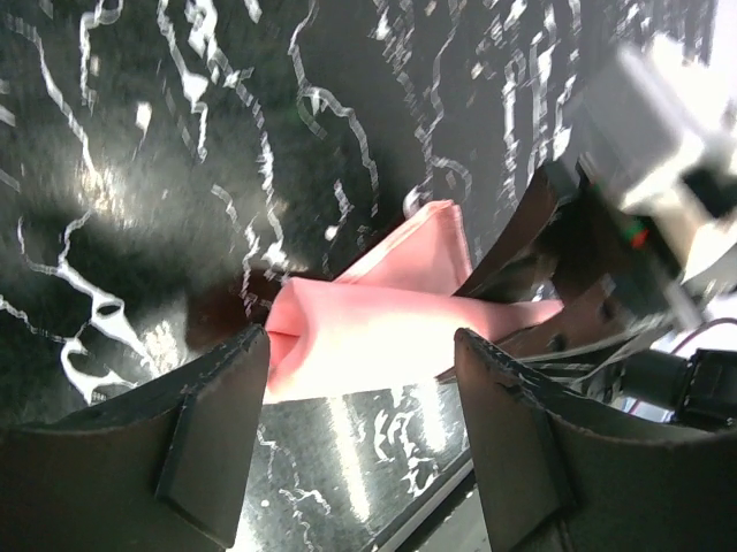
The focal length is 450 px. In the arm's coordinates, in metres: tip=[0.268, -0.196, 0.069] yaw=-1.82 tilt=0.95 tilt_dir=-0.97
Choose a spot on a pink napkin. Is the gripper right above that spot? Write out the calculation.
Pink napkin: at (374, 328)
Going straight down, the gripper lands at: (315, 320)
Offset right in the image ≈ 0.025 m
Offset up in the image ≈ -0.007 m
Image right, in the arm's axes = (cos(yaw), sin(yaw)) = (cos(-1.82), sin(-1.82)) = (-0.247, -0.969)
Image up, in the arm's axes = (-sin(yaw), cos(yaw)) = (0.969, -0.247)
Move = offset right · image right + offset up · image up = 0.025 · (-0.247, -0.969) + (-0.007) · (0.969, -0.247) = (-0.013, -0.022) m
Goal = tip + move = (0.268, -0.196) + (-0.013, -0.022) = (0.255, -0.218) m
Length of the move = √((-0.013)² + (-0.022)²) = 0.026 m
Lined up (within 0.02 m)? 0.026 ≥ 0.02, so no
